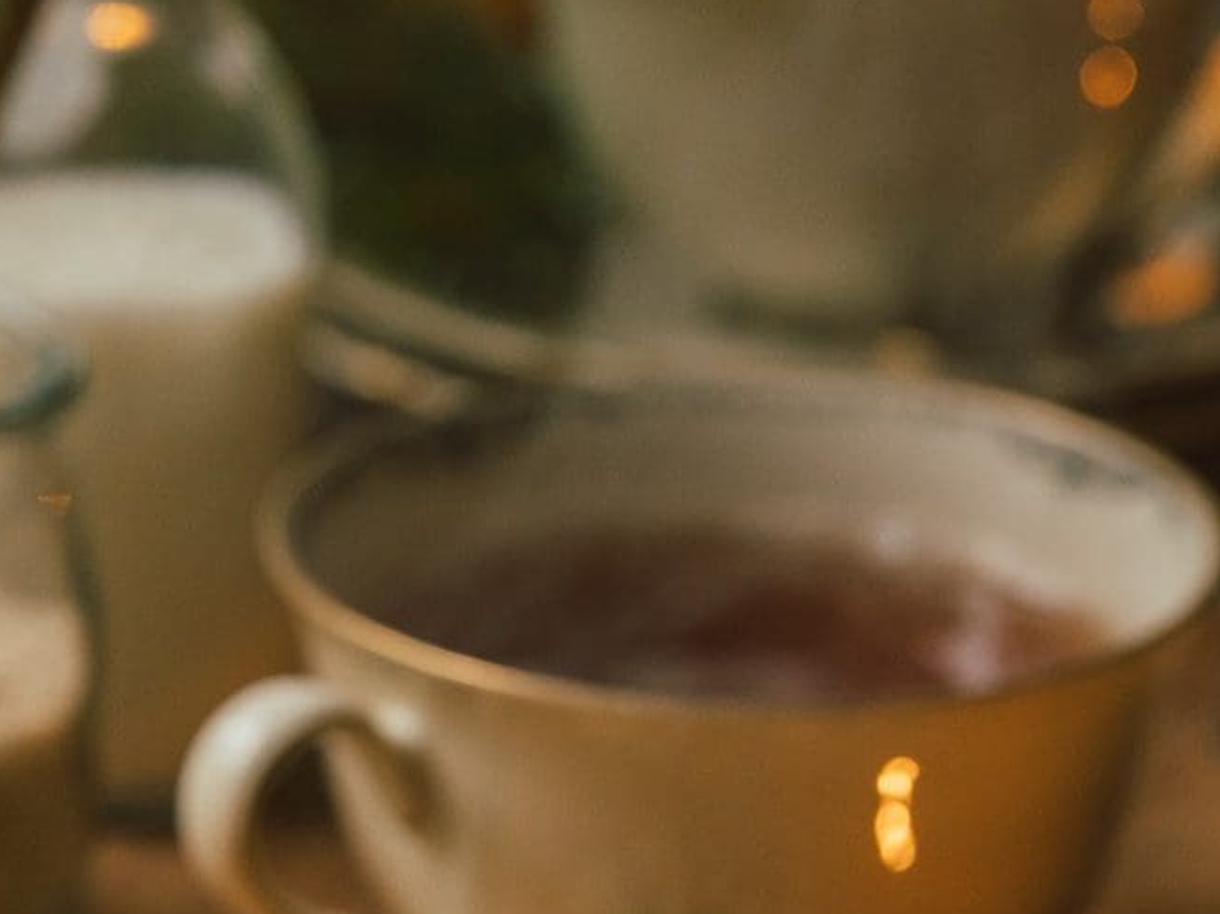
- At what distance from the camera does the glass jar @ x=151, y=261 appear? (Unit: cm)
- approx. 67.6 cm
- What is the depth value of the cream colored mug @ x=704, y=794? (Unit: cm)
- approx. 59.5 cm
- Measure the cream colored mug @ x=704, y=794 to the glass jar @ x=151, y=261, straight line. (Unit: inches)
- approx. 4.9 in
